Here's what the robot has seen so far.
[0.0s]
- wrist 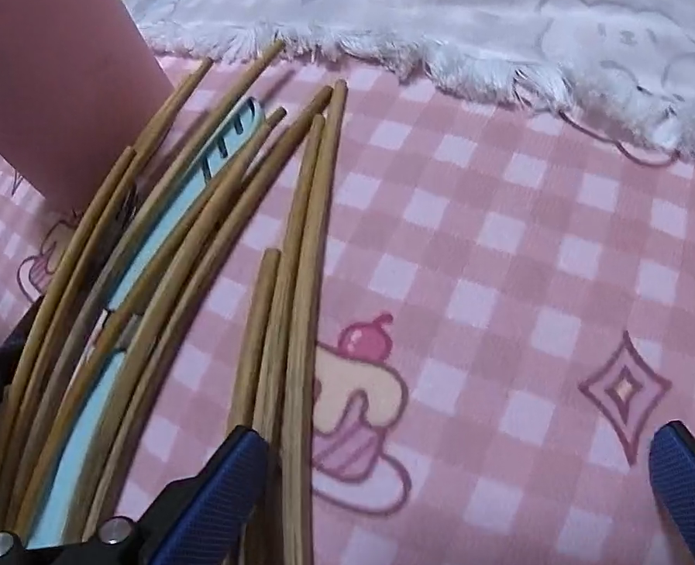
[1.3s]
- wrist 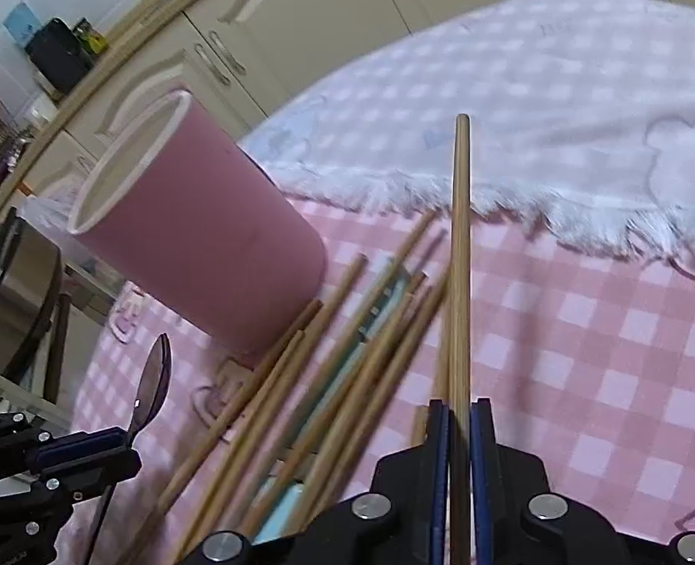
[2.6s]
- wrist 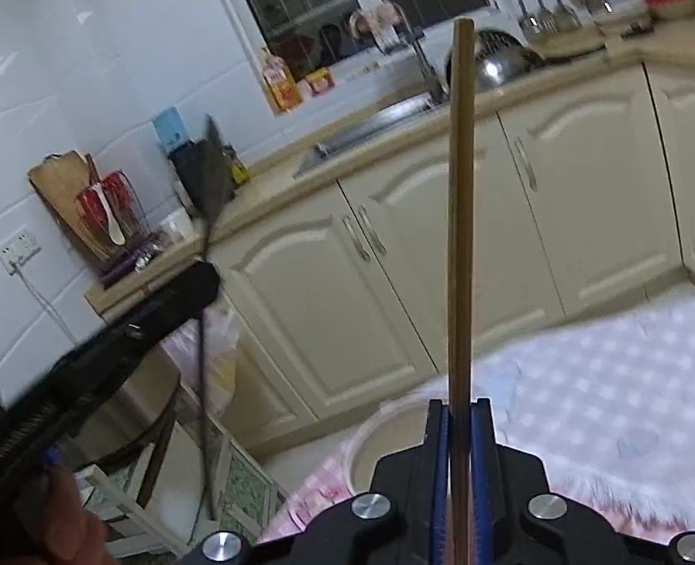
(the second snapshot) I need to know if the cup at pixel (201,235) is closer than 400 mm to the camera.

yes

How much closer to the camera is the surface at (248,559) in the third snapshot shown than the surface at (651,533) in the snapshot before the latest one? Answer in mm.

37 mm

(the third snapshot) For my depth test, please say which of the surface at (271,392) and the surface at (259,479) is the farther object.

the surface at (271,392)

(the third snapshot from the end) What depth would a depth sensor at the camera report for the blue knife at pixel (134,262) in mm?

162 mm

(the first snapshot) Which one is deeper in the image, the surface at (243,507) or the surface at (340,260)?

the surface at (340,260)

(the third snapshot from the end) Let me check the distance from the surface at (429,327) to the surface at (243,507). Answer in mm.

68 mm

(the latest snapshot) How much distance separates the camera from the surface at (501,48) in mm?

1251 mm

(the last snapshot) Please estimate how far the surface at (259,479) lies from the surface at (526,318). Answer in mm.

917 mm

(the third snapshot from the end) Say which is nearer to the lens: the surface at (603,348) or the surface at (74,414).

the surface at (603,348)

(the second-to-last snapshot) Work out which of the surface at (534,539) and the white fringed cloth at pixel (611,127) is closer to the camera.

the surface at (534,539)

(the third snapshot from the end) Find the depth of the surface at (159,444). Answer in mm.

136 mm

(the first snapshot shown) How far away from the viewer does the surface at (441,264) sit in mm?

136 mm

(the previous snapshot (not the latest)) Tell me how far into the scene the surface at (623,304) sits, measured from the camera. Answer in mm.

150 mm

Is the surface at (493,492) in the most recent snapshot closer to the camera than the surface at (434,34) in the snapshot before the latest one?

yes

